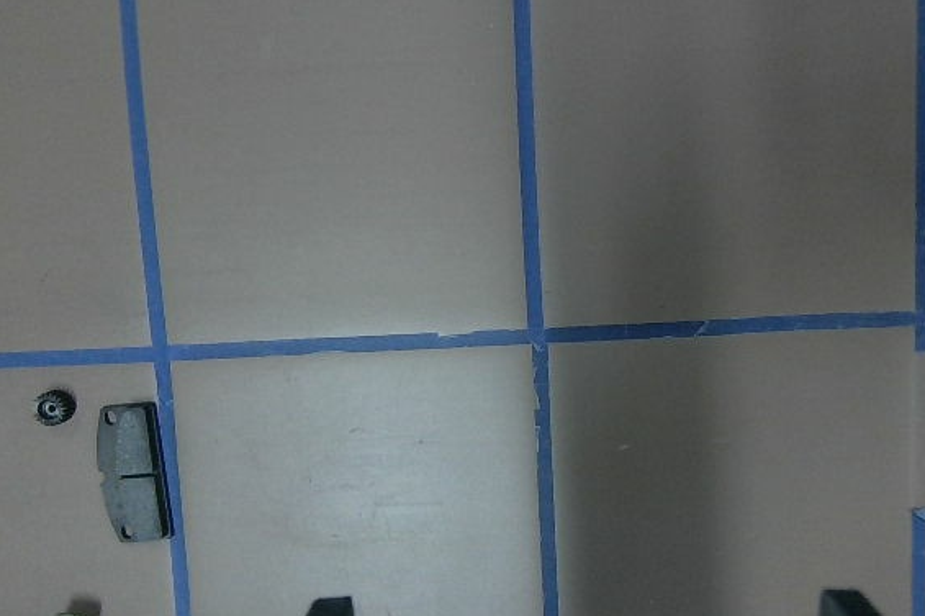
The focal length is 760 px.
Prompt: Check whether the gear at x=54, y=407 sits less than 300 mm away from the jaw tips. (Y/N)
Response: N.

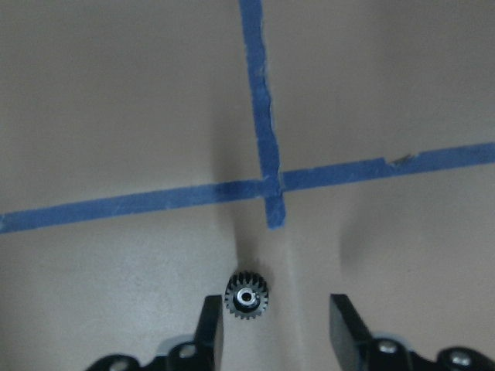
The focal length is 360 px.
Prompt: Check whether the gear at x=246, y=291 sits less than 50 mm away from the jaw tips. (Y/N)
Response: Y.

